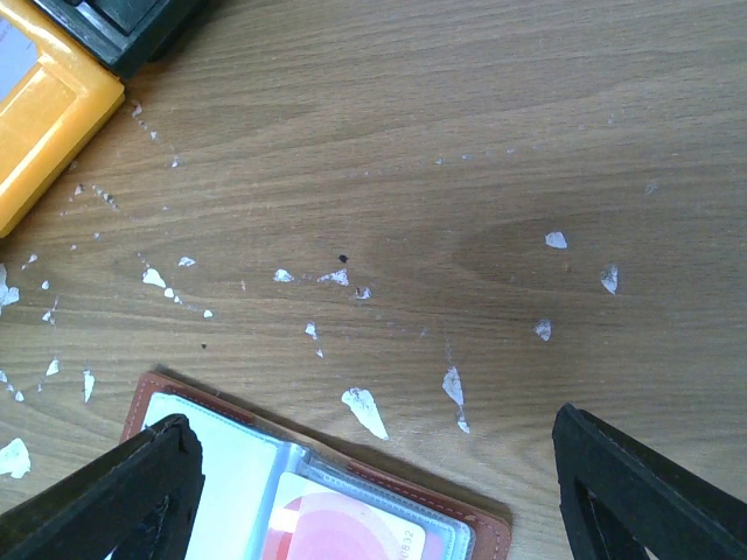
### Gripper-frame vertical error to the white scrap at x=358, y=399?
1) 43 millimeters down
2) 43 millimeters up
1)

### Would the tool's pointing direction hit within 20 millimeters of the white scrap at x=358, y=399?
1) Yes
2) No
2)

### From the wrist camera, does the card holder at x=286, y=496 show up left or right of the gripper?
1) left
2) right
1)

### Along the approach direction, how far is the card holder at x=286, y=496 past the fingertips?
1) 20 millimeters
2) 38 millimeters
2)

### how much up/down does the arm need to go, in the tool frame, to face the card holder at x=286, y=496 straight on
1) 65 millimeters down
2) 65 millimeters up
1)

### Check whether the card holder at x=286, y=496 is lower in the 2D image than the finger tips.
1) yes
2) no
1)

